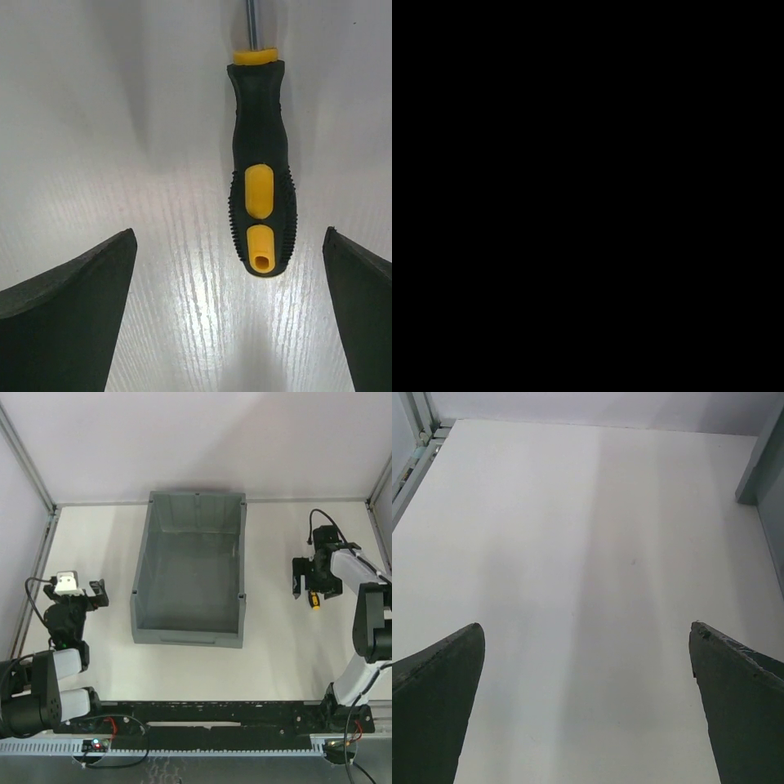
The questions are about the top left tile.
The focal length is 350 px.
lens-to-screwdriver located at 260,163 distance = 5 in
the screwdriver located at 260,163 left-right relation to gripper = right
